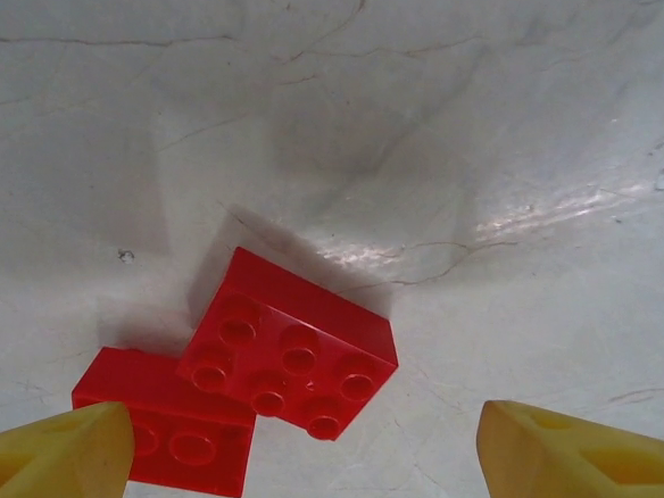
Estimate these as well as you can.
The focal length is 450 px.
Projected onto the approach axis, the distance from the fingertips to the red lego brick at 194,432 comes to 18 mm.
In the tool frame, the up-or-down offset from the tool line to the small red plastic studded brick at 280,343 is 7 mm up.
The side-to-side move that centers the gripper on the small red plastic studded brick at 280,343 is 6 mm left.
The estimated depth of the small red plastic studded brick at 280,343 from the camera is 106 mm.
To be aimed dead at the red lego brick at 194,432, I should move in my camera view down.
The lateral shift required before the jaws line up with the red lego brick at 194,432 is 29 mm left.
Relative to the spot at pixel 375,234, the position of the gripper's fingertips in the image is lower.
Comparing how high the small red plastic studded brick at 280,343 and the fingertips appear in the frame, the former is higher.
